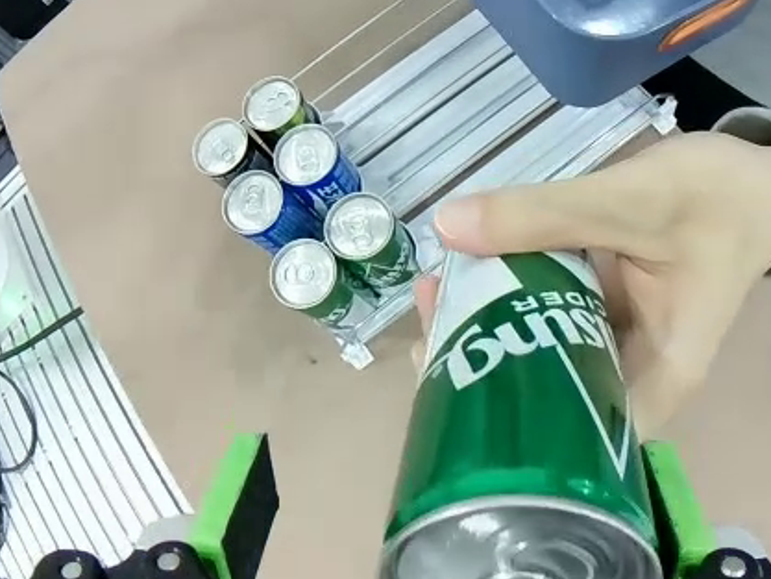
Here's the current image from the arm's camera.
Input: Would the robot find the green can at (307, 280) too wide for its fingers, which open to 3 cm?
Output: Yes.
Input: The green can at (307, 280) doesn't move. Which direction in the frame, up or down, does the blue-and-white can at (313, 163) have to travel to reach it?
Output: Down.
